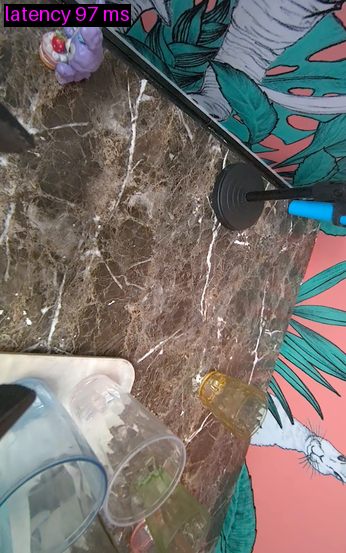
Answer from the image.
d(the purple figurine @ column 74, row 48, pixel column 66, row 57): 2.3 centimeters
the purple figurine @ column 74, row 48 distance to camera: 21.7 centimeters
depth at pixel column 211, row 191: 40.6 centimeters
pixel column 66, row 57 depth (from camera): 23.4 centimeters
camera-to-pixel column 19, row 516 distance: 21.1 centimeters
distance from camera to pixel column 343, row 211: 32.6 centimeters
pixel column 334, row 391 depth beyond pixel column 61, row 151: 27.9 centimeters
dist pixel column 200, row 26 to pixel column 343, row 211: 27.6 centimeters
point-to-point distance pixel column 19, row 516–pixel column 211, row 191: 42.7 centimeters
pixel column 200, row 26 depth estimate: 28.1 centimeters
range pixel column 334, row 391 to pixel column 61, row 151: 64.1 centimeters
